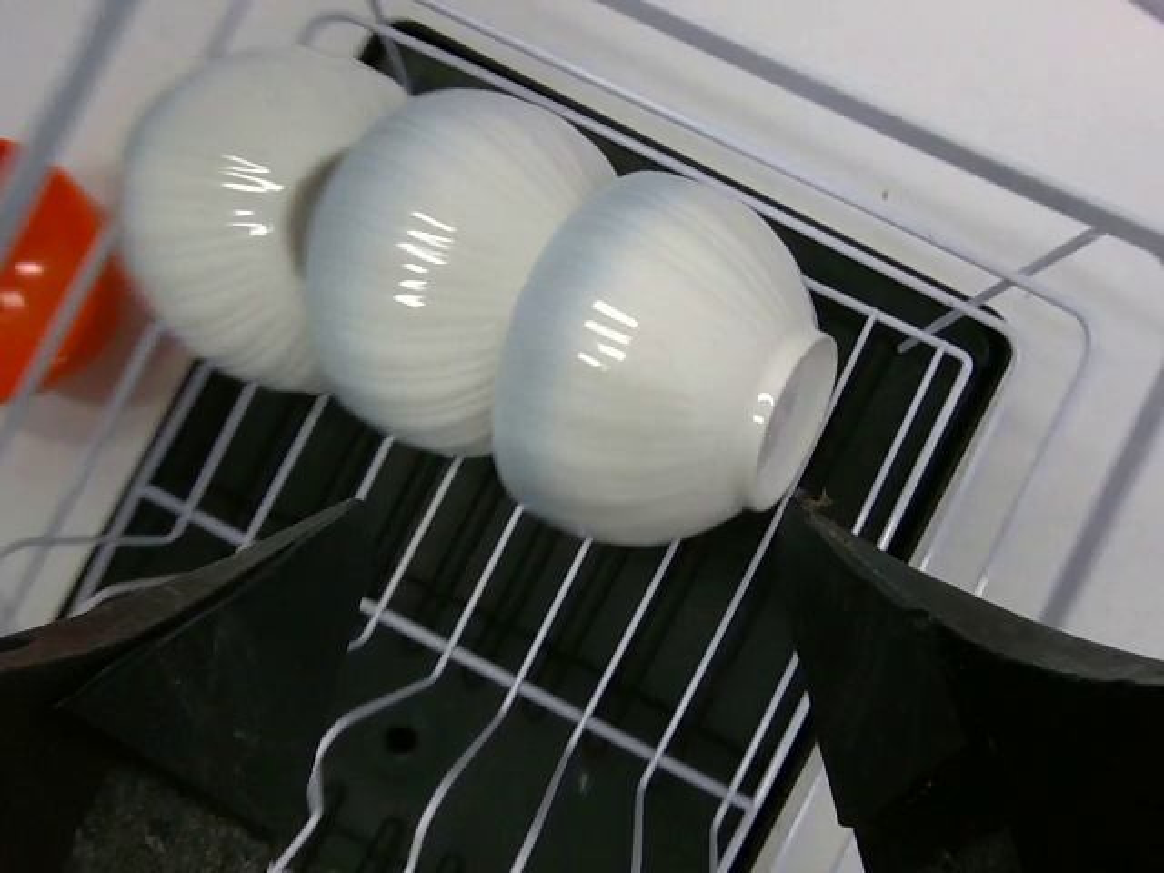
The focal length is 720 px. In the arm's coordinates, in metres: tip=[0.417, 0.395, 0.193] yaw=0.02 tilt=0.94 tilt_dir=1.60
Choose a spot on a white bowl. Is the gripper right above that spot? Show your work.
White bowl: at (668, 364)
Where the gripper would land: (583, 510)
Gap right in the image ≈ 0.023 m
Gap up in the image ≈ 0.038 m
Image right, in the arm's axes = (cos(yaw), sin(yaw)) = (cos(0.02), sin(0.02)) = (1.000, 0.020)
Image up, in the arm's axes = (-sin(yaw), cos(yaw)) = (-0.020, 1.000)
Move = gap right × image right + gap up × image up = 0.023 × (1.000, 0.020) + 0.038 × (-0.020, 1.000) = (0.022, 0.038) m
New position = tip + move = (0.417, 0.395) + (0.022, 0.038) = (0.439, 0.433) m
Distance to move = √(0.022² + 0.038²) = 0.044 m
Lined up (within 0.02 m)? 0.044 ≥ 0.02, so no
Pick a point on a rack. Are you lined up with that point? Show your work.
Rack: at (766, 762)
Where the gripper would land: (583, 510)
Gap right in the image ≈ 0.066 m
Gap up in the image ≈ -0.100 m
Image right, in the arm's axes = (cos(yaw), sin(yaw)) = (cos(0.02), sin(0.02)) = (1.000, 0.020)
Image up, in the arm's axes = (-sin(yaw), cos(yaw)) = (-0.020, 1.000)
Move = gap right × image right + gap up × image up = 0.066 × (1.000, 0.020) + (-0.100) × (-0.020, 1.000) = (0.068, -0.099) m
New position = tip + move = (0.417, 0.395) + (0.068, -0.099) = (0.485, 0.296) m
Distance to move = √(0.068² + (-0.099)²) = 0.120 m
Lined up (within 0.02 m)? 0.120 ≥ 0.02, so no
